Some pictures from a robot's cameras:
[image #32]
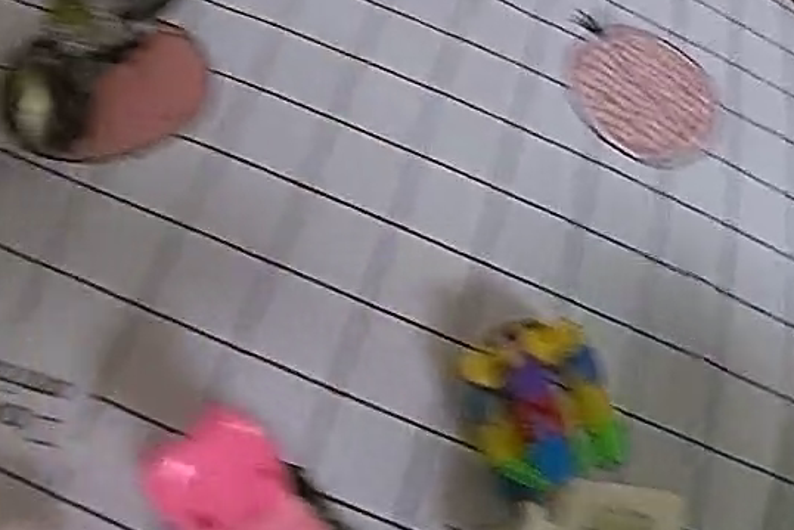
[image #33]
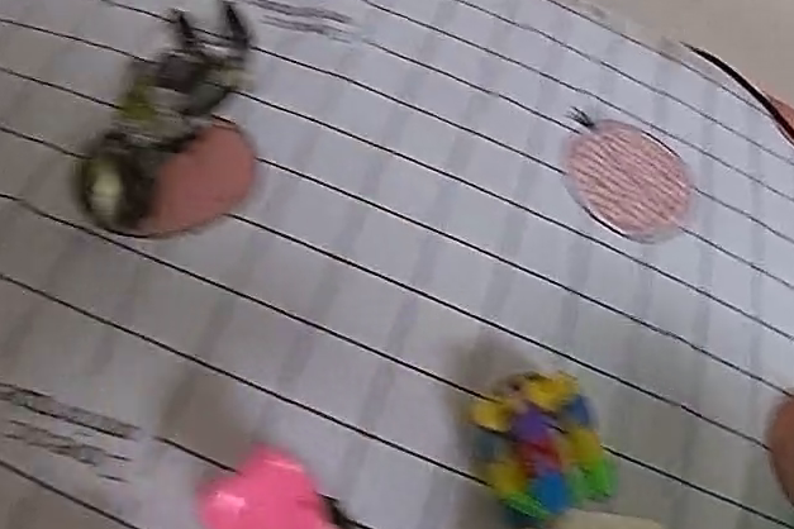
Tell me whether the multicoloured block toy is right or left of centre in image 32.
right
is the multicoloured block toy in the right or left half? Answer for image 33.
right
